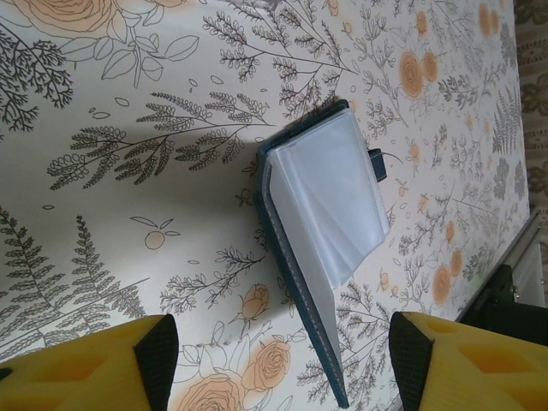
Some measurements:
Prompt: Can you tell how far the point at (x=432, y=79) is from the camera?
A: 21.4 centimeters
B: 14.5 centimeters
C: 31.7 centimeters
D: 9.8 centimeters
Response: C: 31.7 centimeters

Prompt: What depth does the camera see the point at (x=495, y=157) at?
A: 43.6 centimeters
B: 20.6 centimeters
Response: A: 43.6 centimeters

Prompt: So how far away from us is the point at (x=325, y=122) in this picture?
A: 86.9 centimeters
B: 19.8 centimeters
C: 9.4 centimeters
D: 41.5 centimeters
Response: B: 19.8 centimeters

